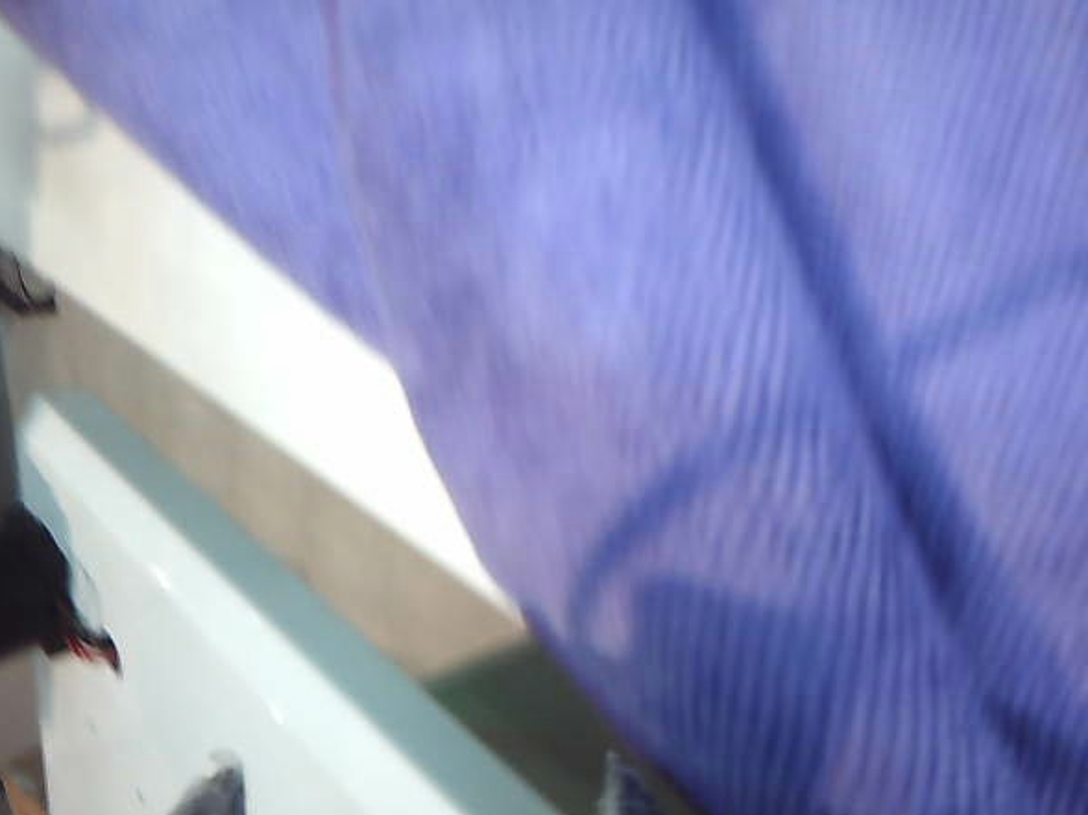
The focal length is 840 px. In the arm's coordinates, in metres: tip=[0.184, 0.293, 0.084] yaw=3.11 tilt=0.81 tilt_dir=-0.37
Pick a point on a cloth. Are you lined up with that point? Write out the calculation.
Cloth: pixel (798, 370)
Going straight down, the gripper lands at: (690, 614)
Offset right in the image ≈ 0.015 m
Offset up in the image ≈ 0.041 m
Image right, in the arm's axes = (cos(yaw), sin(yaw)) = (cos(3.11), sin(3.11)) = (-1.000, 0.032)
Image up, in the arm's axes = (-sin(yaw), cos(yaw)) = (-0.032, -1.000)
Move = offset right × image right + offset up × image up = 0.015 × (-1.000, 0.032) + 0.041 × (-0.032, -1.000) = (-0.016, -0.041) m
Target = tip + move = (0.184, 0.293) + (-0.016, -0.041) = (0.168, 0.252) m
Length of the move = √((-0.016)² + (-0.041)²) = 0.044 m
Lined up (within 0.02 m)? 0.044 ≥ 0.02, so no
